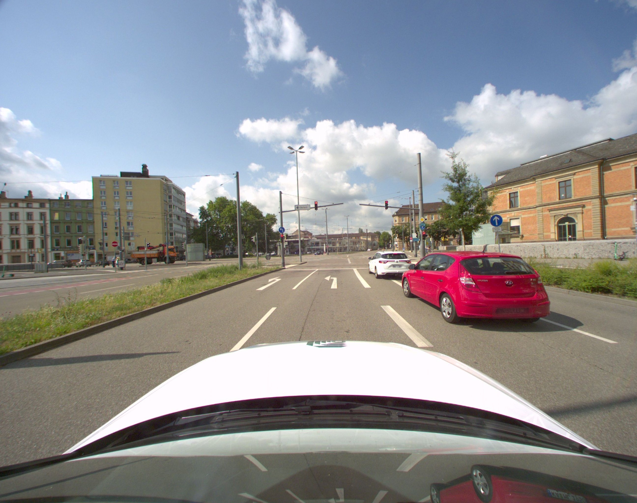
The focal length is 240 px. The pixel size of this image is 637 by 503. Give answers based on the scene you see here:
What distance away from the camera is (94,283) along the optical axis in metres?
15.1

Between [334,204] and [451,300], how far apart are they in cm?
1931

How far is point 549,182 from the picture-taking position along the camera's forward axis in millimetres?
32902

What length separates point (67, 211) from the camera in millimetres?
60693

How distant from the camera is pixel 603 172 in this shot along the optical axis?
94.9ft

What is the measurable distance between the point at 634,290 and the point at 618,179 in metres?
35.3

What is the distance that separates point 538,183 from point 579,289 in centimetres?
3648

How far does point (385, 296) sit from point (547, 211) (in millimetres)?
39490

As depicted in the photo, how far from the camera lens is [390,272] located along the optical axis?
1176 centimetres

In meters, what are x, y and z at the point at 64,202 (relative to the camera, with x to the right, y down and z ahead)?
(-65.83, -11.89, 60.75)

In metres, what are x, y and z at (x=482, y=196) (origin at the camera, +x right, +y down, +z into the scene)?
(9.66, -3.21, 14.46)

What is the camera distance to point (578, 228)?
100 feet

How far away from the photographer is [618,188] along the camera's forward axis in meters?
27.9

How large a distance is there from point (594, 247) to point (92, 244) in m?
97.4

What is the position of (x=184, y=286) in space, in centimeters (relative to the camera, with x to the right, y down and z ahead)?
(-528, 139, 912)

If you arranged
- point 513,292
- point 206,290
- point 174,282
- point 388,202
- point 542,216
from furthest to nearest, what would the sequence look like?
point 542,216 → point 388,202 → point 174,282 → point 206,290 → point 513,292

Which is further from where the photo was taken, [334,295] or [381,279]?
[381,279]

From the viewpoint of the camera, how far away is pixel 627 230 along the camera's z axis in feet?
90.1

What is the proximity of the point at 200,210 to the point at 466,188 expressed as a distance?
79.1m

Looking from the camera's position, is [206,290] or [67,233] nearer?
[206,290]

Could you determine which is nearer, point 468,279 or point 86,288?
point 468,279

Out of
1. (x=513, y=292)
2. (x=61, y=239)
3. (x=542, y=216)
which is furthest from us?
(x=61, y=239)

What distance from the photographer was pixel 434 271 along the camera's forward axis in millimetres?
5677
